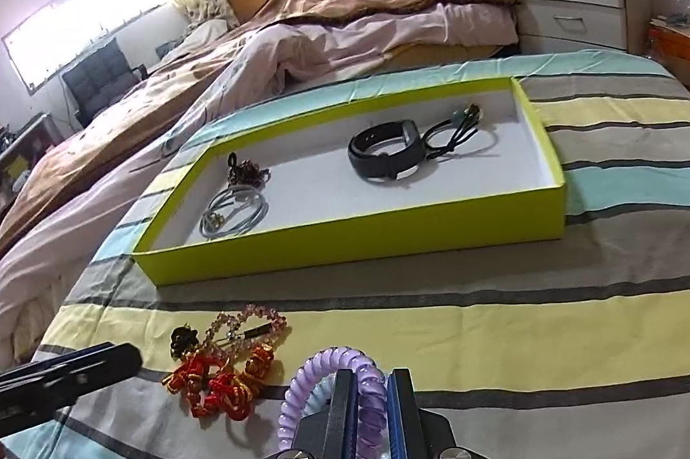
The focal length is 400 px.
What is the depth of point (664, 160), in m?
0.202
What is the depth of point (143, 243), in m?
0.263
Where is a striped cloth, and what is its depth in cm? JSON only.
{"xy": [659, 354], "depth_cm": 13.4}
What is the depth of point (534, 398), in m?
0.144
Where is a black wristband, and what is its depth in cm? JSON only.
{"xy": [372, 165], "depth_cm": 25.9}
